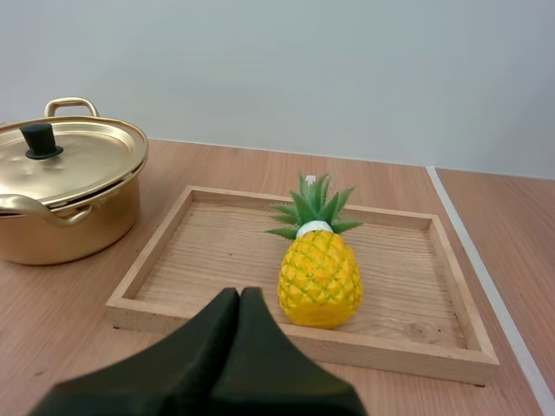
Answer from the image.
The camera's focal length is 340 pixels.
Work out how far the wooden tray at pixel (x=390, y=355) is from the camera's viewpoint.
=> 21.7 centimeters
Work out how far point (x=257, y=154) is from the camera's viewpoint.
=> 47.2 centimeters
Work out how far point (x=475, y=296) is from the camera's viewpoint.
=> 28.1 centimeters
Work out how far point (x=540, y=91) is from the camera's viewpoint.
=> 39.3 centimeters
